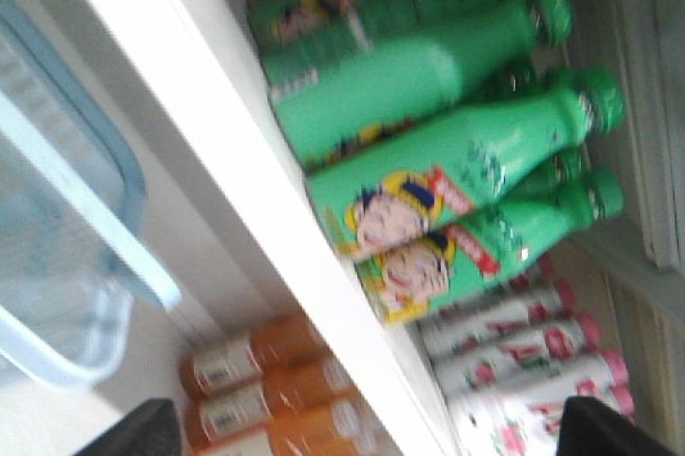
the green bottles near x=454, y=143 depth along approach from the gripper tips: 29.8 cm.
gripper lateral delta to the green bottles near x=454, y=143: Right: 5.6 cm.
